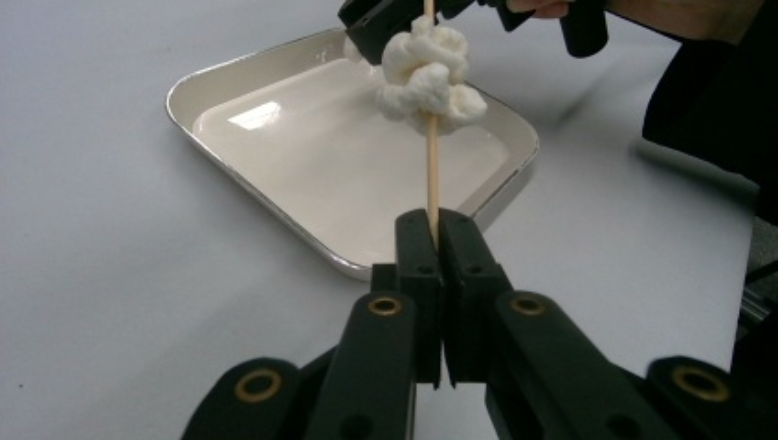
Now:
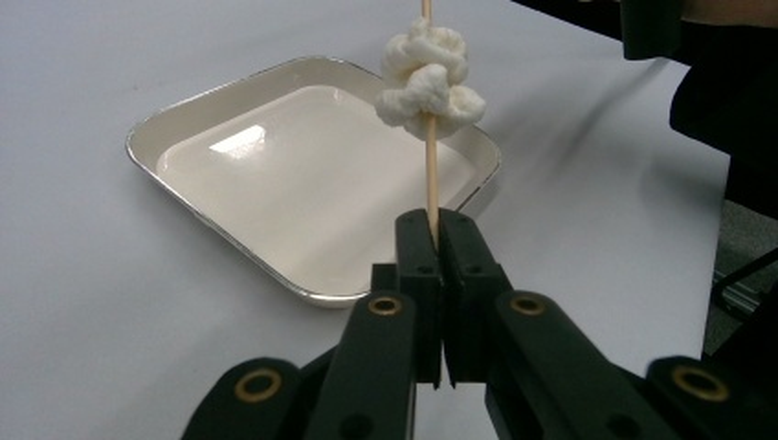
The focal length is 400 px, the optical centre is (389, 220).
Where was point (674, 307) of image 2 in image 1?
[704, 302]
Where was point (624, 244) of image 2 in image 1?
[656, 237]
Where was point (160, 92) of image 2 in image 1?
[194, 54]
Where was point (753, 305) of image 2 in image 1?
[762, 313]
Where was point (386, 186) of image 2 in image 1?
[420, 163]
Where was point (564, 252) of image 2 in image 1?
[595, 240]
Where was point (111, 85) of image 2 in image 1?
[144, 44]
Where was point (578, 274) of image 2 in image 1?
[610, 263]
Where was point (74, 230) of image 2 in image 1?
[112, 186]
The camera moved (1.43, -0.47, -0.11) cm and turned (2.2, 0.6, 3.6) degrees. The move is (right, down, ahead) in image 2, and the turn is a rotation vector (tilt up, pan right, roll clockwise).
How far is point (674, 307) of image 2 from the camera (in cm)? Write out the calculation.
In image 1: (704, 302)
Lens distortion: small
Corrected for the turn = (704, 302) rotated by (-2.2, -0.6, -3.6) degrees = (705, 297)
Disparity in x = 705 - 674 = 31 px
Pixels from centre = 705 - 389 = 316 px
Depth = (focal length * move right - pixels from centre * move ahead) / disparity = (400 * 1.43 - 316 * (-0.11)) / 31 = (572 - (-34.76)) / 31 = 606.76 / 31 = 19.6 cm
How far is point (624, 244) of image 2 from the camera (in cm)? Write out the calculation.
In image 1: (656, 237)
Lens distortion: small
Corrected for the turn = (656, 237) rotated by (-2.2, -0.6, -3.6) degrees = (651, 236)
Disparity in x = 651 - 624 = 27 px
Pixels from centre = 651 - 389 = 262 px
Depth = (focal length * move right - pixels from centre * move ahead) / disparity = (400 * 1.43 - 262 * (-0.11)) / 27 = (572 - (-28.82)) / 27 = 600.82 / 27 = 22.3 cm
